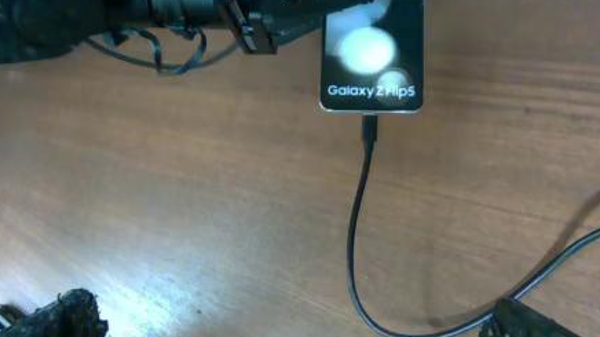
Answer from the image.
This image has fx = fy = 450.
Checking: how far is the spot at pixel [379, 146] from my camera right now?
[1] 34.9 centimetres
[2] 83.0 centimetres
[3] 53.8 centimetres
1
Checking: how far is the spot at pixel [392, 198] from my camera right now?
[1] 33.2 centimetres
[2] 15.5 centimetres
1
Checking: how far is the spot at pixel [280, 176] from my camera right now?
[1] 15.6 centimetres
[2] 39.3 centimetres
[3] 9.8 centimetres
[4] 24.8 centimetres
2
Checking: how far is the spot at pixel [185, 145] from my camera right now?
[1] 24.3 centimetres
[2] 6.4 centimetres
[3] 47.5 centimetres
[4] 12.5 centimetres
3
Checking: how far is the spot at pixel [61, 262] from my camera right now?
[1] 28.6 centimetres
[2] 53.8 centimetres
2
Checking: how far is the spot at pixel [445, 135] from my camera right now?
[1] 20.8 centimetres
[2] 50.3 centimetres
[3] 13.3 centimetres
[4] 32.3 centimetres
4
